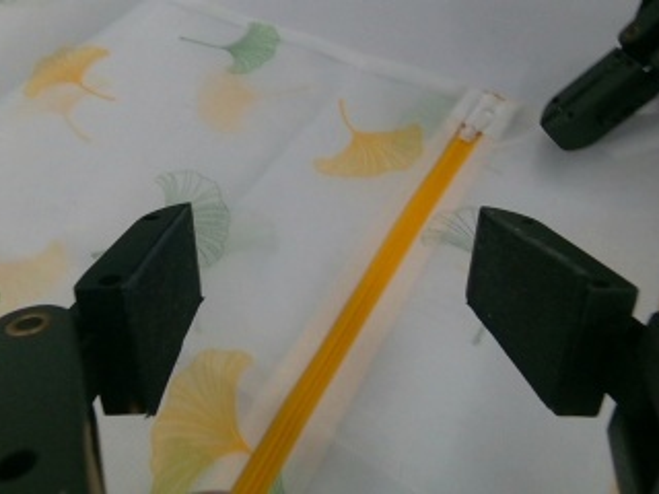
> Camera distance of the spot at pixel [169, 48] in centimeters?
Approximately 27.2 centimetres
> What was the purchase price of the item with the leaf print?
The photo cannot show that.
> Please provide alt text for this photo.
Black gripper fingers are positioned on either side of a yellow zip closure on a translucent white item printed with yellow and green ginkgo leaves.
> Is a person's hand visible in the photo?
No, there is no person's hand visible in the photo.
